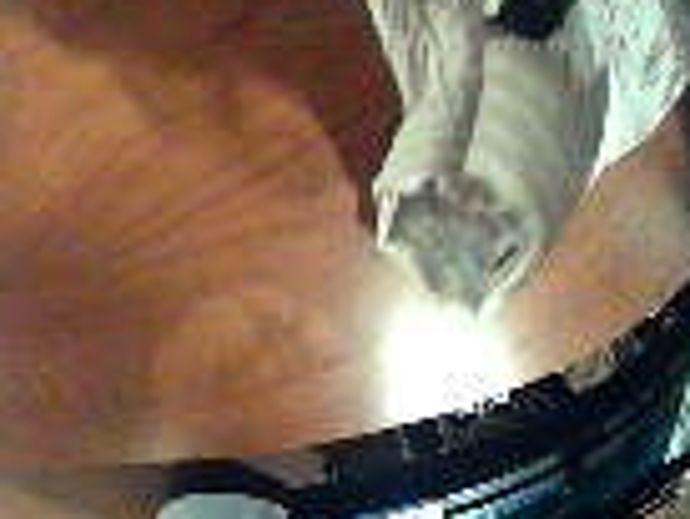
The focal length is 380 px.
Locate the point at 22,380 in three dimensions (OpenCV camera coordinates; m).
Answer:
(-0.168, 0.072, 0.150)

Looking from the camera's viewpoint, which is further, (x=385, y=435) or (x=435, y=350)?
(x=385, y=435)

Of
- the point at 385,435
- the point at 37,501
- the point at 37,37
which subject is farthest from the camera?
the point at 37,501

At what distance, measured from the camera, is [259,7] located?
0.132m

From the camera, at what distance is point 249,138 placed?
5.65 inches

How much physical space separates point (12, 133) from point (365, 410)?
0.211 m

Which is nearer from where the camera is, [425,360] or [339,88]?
[339,88]

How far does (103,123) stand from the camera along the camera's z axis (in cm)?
12.8

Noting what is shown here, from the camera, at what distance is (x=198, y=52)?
13.1 centimetres

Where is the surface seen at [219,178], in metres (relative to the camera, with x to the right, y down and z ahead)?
(-0.046, -0.032, 0.145)

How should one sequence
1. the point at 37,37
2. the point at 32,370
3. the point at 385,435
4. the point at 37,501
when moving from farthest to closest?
the point at 37,501
the point at 385,435
the point at 32,370
the point at 37,37

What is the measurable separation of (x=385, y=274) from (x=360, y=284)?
11mm

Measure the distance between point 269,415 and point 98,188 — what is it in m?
0.134

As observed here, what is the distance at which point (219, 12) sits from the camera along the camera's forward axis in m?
0.129

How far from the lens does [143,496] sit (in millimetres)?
1088

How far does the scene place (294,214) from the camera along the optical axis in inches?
6.11

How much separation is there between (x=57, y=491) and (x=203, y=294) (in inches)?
62.84

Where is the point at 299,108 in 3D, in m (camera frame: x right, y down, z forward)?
(-0.013, -0.056, 0.145)

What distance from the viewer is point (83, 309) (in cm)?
14.6

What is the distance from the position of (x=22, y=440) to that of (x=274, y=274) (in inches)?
7.65

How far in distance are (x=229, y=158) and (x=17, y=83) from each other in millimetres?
102

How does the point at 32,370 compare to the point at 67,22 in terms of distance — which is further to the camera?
the point at 32,370

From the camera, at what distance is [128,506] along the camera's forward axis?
43.19 inches
